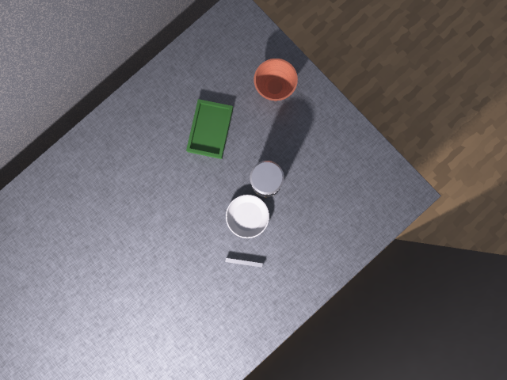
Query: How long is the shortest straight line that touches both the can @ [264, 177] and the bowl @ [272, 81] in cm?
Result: 15
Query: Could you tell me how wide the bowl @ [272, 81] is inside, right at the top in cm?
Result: 10
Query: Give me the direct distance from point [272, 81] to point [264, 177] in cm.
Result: 28
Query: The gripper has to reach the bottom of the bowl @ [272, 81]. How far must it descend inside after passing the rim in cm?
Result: 5
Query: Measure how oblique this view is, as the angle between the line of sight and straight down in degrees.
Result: 5
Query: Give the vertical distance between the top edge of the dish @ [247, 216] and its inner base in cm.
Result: 2
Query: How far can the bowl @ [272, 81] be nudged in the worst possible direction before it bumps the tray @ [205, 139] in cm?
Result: 7
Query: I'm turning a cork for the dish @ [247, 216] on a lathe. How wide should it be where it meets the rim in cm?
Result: 10
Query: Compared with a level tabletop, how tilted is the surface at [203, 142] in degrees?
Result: 0
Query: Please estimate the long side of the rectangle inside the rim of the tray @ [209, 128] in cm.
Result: 12
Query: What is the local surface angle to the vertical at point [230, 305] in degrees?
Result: 90
